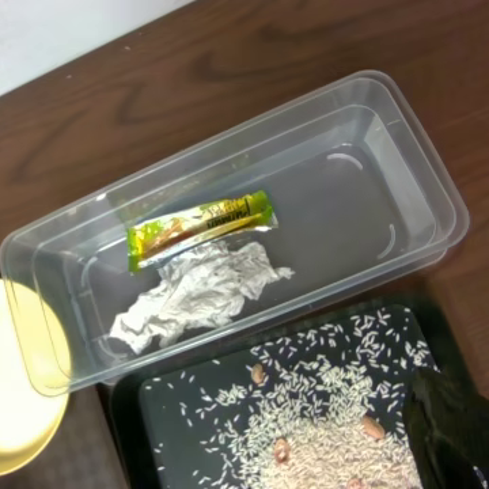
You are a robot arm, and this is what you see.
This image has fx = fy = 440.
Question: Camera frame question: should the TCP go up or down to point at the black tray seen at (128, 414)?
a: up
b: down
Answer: b

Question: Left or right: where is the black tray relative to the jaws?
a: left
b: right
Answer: a

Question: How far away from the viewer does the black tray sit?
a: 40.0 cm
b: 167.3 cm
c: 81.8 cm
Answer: a

